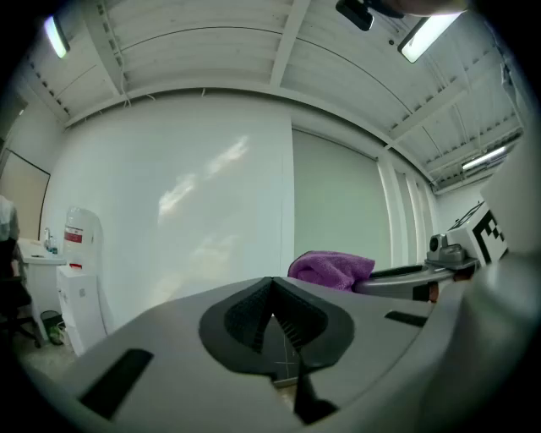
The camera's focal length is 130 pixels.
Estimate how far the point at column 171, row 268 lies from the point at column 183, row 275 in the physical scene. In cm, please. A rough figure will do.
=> 10 cm
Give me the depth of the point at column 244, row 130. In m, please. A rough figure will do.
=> 1.07 m
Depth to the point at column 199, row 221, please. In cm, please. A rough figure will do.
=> 81 cm
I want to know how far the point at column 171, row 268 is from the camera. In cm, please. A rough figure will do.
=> 69 cm
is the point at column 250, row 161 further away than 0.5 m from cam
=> Yes
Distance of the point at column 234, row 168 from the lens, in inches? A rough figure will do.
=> 38 in
